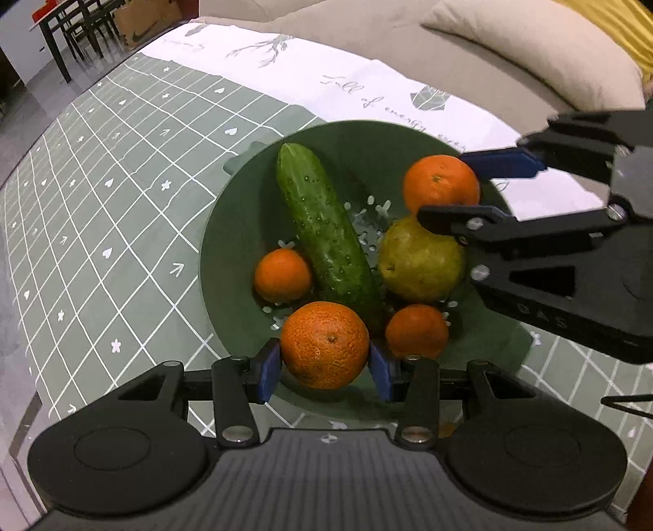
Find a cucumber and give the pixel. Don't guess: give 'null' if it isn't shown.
(326, 228)
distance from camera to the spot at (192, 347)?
22.6 centimetres.
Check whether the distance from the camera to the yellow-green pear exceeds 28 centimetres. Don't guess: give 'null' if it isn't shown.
No.
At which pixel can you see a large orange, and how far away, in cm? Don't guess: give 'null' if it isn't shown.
(325, 345), 13.1 centimetres
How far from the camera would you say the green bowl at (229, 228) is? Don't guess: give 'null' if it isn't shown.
19.2 centimetres.
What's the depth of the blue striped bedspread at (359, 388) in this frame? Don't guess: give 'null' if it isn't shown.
null
